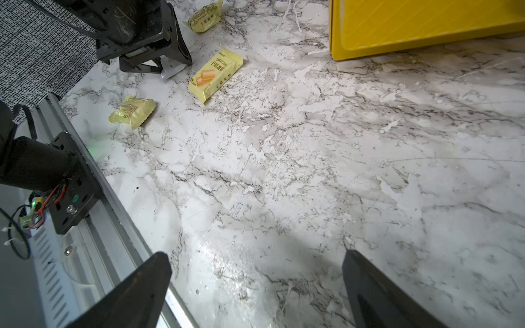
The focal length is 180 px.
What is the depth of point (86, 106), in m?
0.390
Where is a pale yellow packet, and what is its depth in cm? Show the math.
Pixel: (225, 63)
Endpoints: (194, 93), (235, 53)
Size in the image = √((235 - 194)² + (93 - 53)²) = 57 px
True size ≈ 8.5 cm
Distance from the camera = focal length × true size / size in the image = 180 × 8.5 / 57 = 26.8 cm
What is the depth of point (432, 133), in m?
0.165
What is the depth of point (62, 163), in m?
0.284
